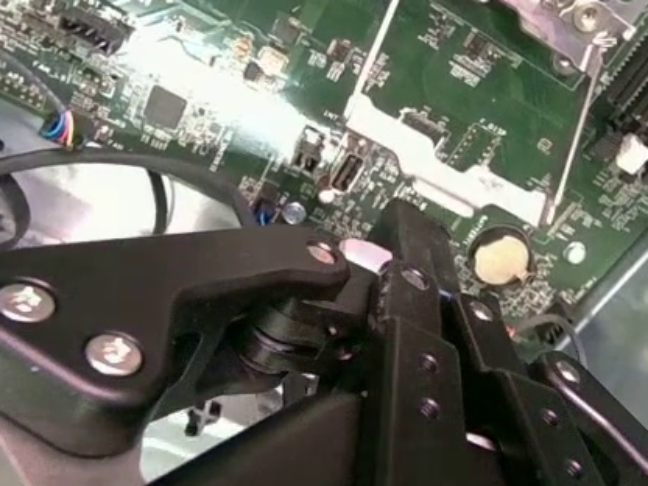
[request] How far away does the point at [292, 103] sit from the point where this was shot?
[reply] 0.197 meters
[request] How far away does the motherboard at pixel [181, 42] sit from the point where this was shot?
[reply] 0.189 meters
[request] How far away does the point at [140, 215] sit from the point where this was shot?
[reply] 0.234 meters
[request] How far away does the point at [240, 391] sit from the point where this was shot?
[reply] 0.109 meters
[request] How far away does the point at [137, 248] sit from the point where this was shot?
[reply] 0.094 meters
